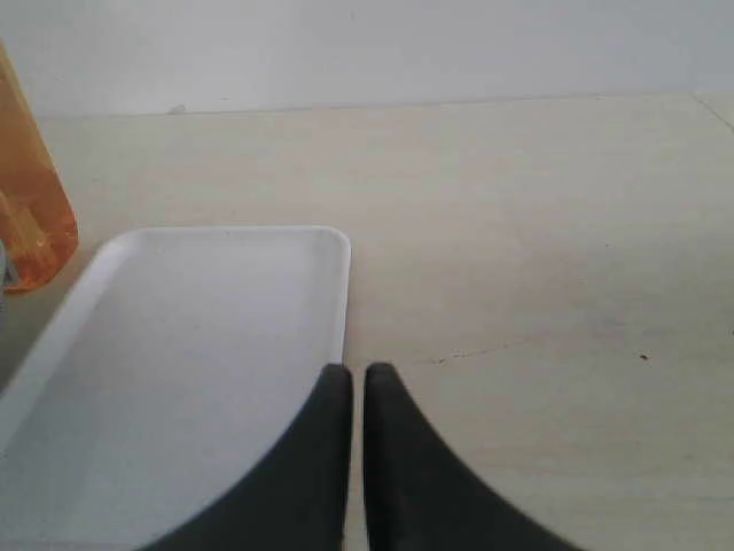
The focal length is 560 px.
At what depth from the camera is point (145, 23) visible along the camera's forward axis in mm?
595

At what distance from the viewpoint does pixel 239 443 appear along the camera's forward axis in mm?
302

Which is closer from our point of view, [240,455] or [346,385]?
[346,385]

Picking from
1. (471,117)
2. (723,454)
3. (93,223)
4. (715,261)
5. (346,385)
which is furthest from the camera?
(471,117)

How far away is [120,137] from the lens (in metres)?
0.62

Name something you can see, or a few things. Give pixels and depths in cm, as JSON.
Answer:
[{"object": "white tray", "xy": [196, 346], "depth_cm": 36.1}, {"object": "orange soap bottle", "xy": [29, 195], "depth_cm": 40.5}]

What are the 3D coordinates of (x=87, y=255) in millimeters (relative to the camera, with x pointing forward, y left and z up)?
(444, 216, -2)

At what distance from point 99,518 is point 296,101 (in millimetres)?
489

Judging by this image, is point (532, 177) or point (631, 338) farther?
point (532, 177)

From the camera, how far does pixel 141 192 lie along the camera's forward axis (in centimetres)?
51.9

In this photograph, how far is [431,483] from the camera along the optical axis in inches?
2.90

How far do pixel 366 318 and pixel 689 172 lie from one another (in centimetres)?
34.2

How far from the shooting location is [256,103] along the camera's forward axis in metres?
0.66

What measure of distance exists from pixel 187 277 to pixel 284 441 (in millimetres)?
354

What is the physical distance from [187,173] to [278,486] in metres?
0.51

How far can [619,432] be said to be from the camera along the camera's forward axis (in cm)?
30.0

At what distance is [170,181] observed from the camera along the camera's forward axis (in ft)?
1.75

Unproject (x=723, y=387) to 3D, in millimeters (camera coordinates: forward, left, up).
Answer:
(321, -201, -76)
